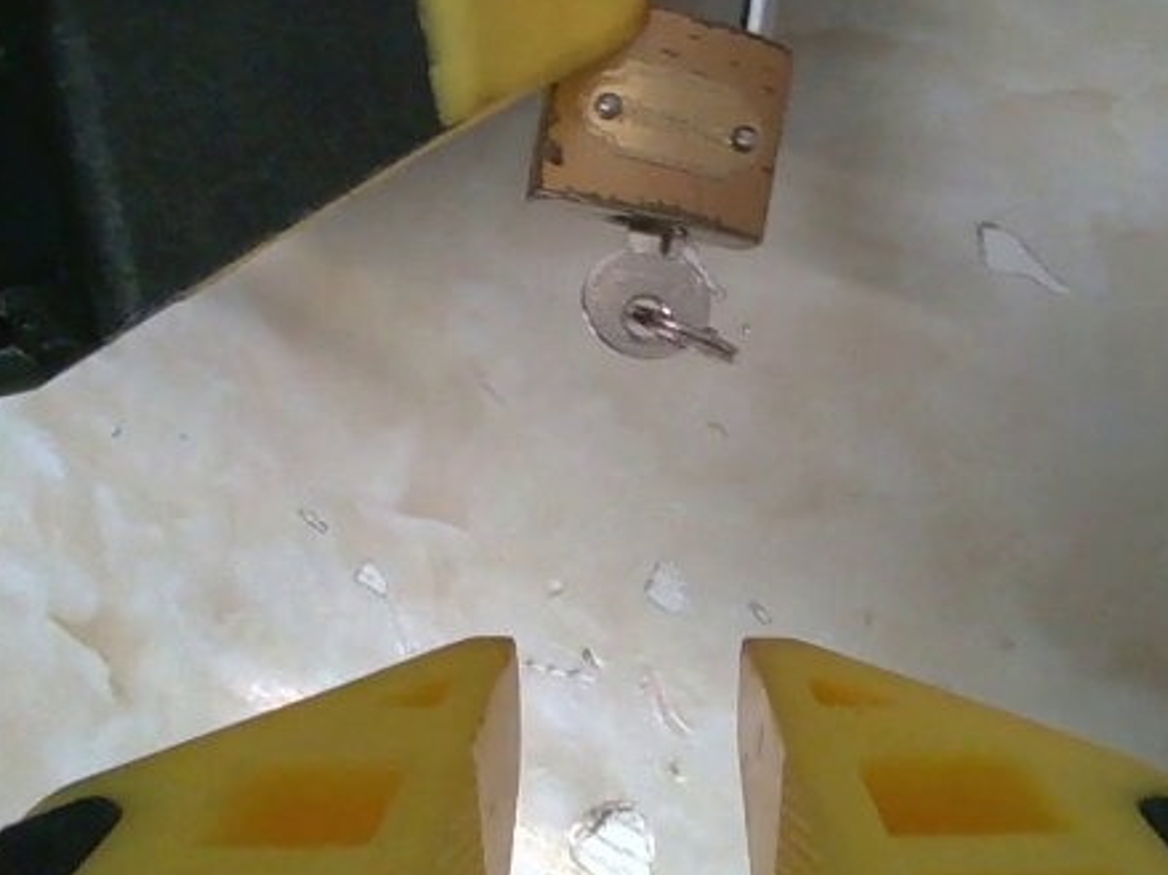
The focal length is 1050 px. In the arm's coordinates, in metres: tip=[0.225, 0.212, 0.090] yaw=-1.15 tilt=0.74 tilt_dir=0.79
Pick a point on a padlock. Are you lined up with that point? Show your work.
Padlock: at (663, 126)
Spot straight below the gripper: (784, 624)
Offset right in the image: about -0.002 m
Offset up in the image: about 0.062 m
Image right, in the arm's axes = (cos(yaw), sin(yaw)) = (cos(-1.15), sin(-1.15)) = (0.408, -0.913)
Image up, in the arm's axes = (-sin(yaw), cos(yaw)) = (0.913, 0.408)
Move = offset right * image right + offset up * image up = -0.002 * (0.408, -0.913) + 0.062 * (0.913, 0.408) = (0.056, 0.027) m
New position = tip + move = (0.225, 0.212) + (0.056, 0.027) = (0.281, 0.239) m
Length of the move = sqrt(0.056^2 + 0.027^2) = 0.062 m
Lined up (within 0.02 m)? 0.062 >= 0.02, so no
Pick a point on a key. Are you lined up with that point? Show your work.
Key: at (647, 304)
Spot straight below the gripper: (784, 624)
Offset right in the image: about -0.007 m
Offset up in the image: about 0.043 m
Image right, in the arm's axes = (cos(yaw), sin(yaw)) = (cos(-1.15), sin(-1.15)) = (0.408, -0.913)
Image up, in the arm's axes = (-sin(yaw), cos(yaw)) = (0.913, 0.408)
Move = offset right * image right + offset up * image up = -0.007 * (0.408, -0.913) + 0.043 * (0.913, 0.408) = (0.036, 0.024) m
New position = tip + move = (0.225, 0.212) + (0.036, 0.024) = (0.261, 0.236) m
Length of the move = sqrt(0.036^2 + 0.024^2) = 0.043 m
Lined up (within 0.02 m)? 0.043 >= 0.02, so no
